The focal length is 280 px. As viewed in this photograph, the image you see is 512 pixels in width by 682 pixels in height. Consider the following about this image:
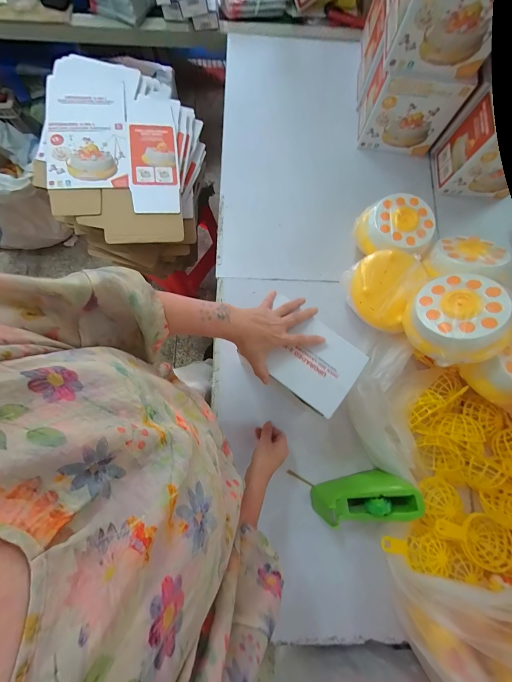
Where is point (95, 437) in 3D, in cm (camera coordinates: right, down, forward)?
(-12.0, 7.2, 20.9)

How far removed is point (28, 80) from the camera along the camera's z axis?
104.7cm

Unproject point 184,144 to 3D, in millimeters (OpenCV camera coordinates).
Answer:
(-203, -555, 789)

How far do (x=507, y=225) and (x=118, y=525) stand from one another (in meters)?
1.03

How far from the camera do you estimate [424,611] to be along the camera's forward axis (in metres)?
0.54

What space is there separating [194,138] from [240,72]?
8.41 inches

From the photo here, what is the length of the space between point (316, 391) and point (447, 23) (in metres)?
0.68

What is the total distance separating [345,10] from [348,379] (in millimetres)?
1075

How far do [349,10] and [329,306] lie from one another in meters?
0.88

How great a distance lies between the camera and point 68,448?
19.2cm

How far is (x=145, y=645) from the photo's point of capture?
0.17 meters

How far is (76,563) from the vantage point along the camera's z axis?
171 mm

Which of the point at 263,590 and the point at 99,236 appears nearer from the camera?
the point at 263,590

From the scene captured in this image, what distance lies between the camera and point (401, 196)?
0.65m

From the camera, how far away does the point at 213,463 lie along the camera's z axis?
310mm

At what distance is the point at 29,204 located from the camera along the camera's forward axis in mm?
1168

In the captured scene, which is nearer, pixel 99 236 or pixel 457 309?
pixel 457 309

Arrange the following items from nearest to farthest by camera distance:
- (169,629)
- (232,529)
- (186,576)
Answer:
(169,629), (186,576), (232,529)

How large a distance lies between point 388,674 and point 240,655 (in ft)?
1.70

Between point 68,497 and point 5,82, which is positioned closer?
point 68,497

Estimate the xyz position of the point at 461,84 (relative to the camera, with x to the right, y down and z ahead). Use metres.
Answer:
(0.420, -0.524, 0.570)

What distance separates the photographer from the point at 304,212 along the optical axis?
107.0 cm

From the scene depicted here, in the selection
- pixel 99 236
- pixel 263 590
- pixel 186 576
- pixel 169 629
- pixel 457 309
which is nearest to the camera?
pixel 169 629
